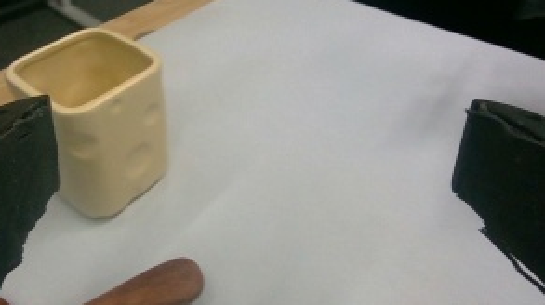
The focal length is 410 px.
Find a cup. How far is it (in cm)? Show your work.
Location: (95, 71)
Edges: (67, 35), (140, 192)
Size in pixels = sqrt((140 - 67)^2 + (192 - 35)^2) = 173 px
Actual size: about 12.9 cm
Distance from the camera = focal length * actual size / size in pixels = 410 * 12.9 / 173 = 30.6 cm
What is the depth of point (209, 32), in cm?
52.8
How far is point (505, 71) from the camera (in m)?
0.47
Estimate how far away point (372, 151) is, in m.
0.36
